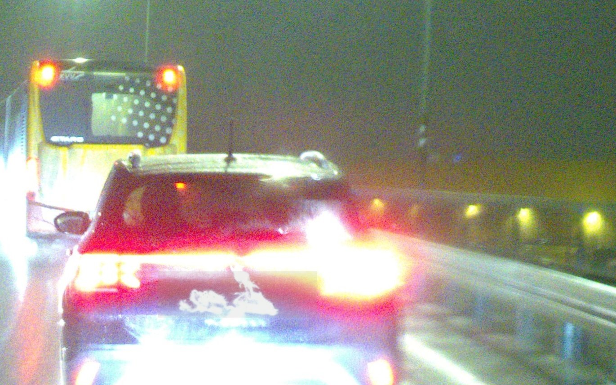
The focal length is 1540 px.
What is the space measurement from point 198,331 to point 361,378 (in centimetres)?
75

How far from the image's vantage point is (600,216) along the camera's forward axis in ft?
63.0

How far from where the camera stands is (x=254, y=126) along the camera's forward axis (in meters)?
6.82

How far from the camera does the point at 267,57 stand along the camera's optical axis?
6895mm

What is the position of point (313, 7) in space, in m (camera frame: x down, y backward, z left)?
(-0.83, -6.96, -0.02)

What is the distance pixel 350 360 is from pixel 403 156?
926 mm

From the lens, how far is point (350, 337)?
6.87m

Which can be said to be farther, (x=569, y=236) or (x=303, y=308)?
(x=569, y=236)

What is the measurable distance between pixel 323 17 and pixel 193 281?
1311 millimetres

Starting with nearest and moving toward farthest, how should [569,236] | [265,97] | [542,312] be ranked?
[265,97] < [542,312] < [569,236]

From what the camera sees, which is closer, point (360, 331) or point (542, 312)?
point (360, 331)

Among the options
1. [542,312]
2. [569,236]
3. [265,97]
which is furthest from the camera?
[569,236]

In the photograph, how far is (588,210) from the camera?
19.7 m

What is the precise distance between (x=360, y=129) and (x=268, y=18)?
0.64m

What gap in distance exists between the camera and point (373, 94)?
6.87 meters

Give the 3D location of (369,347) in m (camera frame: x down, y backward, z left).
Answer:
(0.70, -6.97, -0.28)

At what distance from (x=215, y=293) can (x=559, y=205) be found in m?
14.2

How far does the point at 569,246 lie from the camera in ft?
65.6

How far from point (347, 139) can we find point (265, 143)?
394 millimetres

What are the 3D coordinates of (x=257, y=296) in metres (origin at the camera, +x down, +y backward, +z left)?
(0.46, -6.84, 0.22)

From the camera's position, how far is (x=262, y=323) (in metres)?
6.83

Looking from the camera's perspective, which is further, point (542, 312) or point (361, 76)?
point (542, 312)

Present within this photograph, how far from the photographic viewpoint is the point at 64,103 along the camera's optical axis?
2321cm
